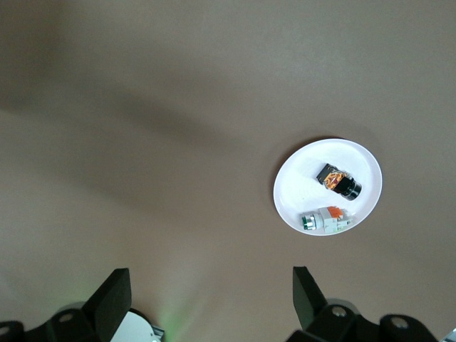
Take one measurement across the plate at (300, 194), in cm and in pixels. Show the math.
Physical size ≈ 18.4 cm
Edges: (273, 187), (381, 187)
Size in pixels = 381 - 273 = 108 px
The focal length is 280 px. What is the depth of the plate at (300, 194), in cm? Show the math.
Distance = focal length * physical size / size in pixels = 280 * 18.4 / 108 = 47.7 cm
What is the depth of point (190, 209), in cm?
51.5
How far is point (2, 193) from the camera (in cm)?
51.1
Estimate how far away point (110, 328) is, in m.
0.12
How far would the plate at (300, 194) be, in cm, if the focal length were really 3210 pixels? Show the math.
Distance = focal length * physical size / size in pixels = 3210 * 18.4 / 108 = 546.9 cm
